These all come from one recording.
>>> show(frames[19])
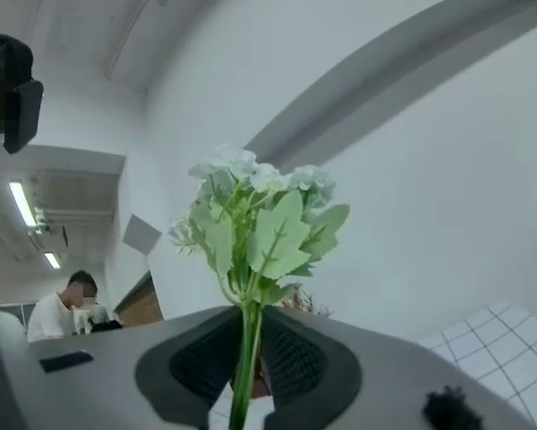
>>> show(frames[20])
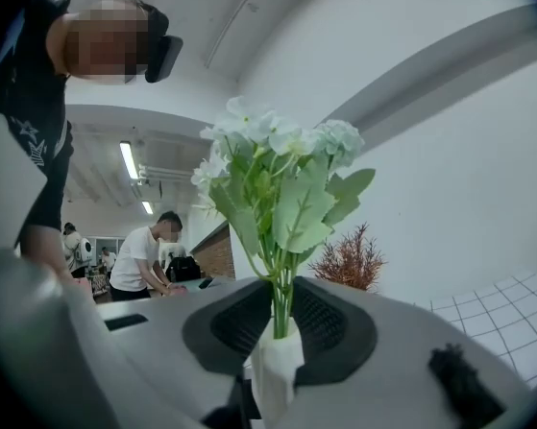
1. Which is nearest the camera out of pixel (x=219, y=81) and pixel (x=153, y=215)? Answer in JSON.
{"estimate": "pixel (x=219, y=81)"}
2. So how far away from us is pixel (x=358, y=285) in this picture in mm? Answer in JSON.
{"estimate_mm": 338}
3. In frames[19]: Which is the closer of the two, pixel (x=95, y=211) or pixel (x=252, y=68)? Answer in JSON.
{"estimate": "pixel (x=252, y=68)"}
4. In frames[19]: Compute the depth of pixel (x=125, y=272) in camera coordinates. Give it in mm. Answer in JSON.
{"estimate_mm": 1928}
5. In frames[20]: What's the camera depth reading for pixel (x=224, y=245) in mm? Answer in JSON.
{"estimate_mm": 2192}
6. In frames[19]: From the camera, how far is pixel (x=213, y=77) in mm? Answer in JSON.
{"estimate_mm": 684}
